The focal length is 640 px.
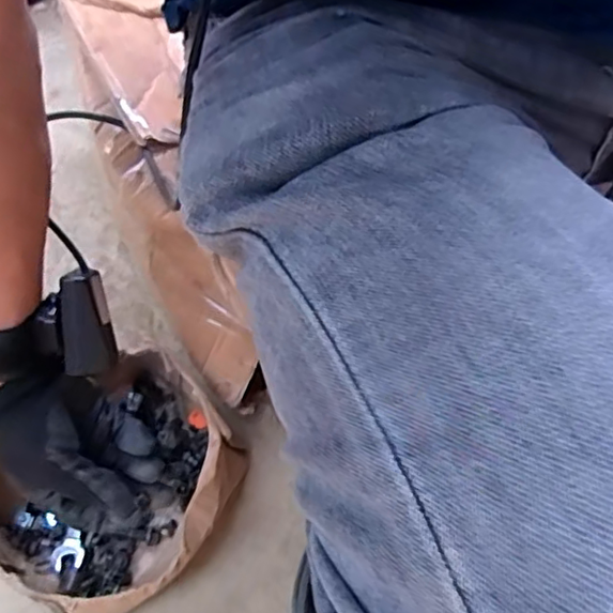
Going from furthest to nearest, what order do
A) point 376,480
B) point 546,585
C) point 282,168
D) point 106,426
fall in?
point 106,426 > point 282,168 > point 376,480 > point 546,585

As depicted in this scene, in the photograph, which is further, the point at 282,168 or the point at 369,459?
the point at 282,168

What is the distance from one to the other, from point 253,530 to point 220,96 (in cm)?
41.7

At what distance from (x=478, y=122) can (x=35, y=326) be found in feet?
1.069

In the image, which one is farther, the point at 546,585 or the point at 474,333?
the point at 474,333

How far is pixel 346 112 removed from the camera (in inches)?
8.04

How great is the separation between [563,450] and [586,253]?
53 millimetres

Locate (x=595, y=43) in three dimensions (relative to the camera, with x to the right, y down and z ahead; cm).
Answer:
(14.1, -12.9, 30.6)

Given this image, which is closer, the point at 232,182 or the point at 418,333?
the point at 418,333

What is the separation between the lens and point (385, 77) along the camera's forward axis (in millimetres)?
220

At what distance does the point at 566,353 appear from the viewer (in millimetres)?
128

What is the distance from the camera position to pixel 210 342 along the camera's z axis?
0.540 m

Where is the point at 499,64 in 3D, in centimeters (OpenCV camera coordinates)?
(8.8, -11.0, 28.6)

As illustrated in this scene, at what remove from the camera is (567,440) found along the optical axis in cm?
11.7

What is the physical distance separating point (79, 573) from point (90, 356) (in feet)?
0.714

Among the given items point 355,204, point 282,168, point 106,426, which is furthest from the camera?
point 106,426

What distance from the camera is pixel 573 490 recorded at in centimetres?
11.2

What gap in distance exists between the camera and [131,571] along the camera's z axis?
549 millimetres

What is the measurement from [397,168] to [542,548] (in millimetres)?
115

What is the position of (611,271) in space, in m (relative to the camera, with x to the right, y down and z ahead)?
(0.070, -0.008, 0.142)

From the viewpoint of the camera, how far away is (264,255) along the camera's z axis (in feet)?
0.660

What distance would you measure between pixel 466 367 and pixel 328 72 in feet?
0.461

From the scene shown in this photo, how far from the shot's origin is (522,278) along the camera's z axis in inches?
5.63
